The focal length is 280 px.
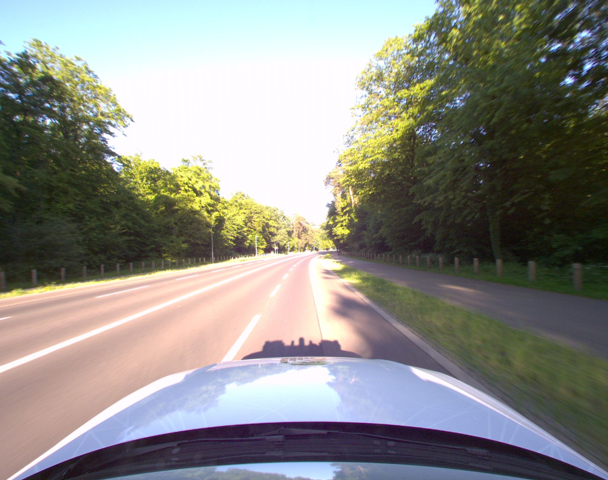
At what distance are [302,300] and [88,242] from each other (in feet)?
70.0

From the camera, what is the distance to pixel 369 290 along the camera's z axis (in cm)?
1034

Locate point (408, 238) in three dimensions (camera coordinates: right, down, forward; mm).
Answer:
(8573, -122, 23491)

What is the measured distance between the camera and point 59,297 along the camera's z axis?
32.4 feet

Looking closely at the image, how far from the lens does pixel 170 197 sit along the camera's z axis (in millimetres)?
36997

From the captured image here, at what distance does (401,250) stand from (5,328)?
23.6m

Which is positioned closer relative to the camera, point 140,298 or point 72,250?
point 140,298

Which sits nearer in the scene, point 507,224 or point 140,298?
point 140,298

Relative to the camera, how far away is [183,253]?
118 ft

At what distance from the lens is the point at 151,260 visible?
29941 mm

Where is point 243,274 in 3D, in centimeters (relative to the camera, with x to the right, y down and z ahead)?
(-405, 229, 1876)

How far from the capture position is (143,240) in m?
29.5

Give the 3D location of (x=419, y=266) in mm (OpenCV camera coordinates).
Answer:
(7965, 1773, 19611)

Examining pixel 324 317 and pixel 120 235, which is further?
pixel 120 235

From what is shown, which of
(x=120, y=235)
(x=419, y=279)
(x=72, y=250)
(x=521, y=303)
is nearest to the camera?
(x=521, y=303)

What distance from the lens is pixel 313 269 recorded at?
22.5 metres

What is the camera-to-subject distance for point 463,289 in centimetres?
990

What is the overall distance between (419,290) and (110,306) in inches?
384

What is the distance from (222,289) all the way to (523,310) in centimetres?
977

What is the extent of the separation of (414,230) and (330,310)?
57.6 ft

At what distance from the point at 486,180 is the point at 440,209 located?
15.0 ft

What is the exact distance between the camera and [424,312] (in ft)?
20.9

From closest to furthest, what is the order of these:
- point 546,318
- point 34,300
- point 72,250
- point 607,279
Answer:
point 546,318
point 607,279
point 34,300
point 72,250
